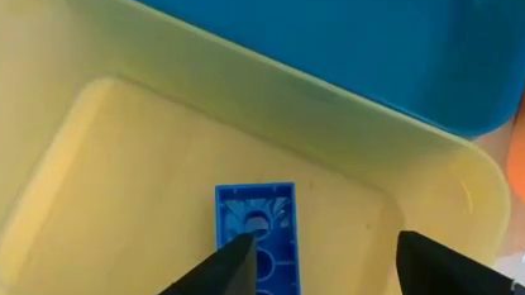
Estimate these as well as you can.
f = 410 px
The gripper-frame move from the fingertips to the yellow tray at pixel column 134, row 151 is 8 centimetres to the left, 1 centimetre up and 9 centimetres forward.
